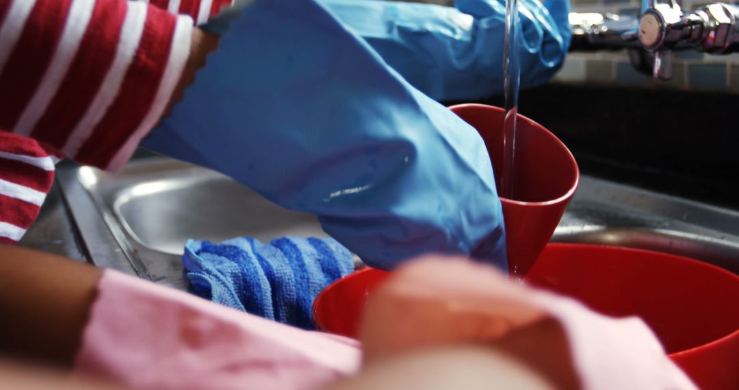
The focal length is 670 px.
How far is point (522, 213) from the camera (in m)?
0.542
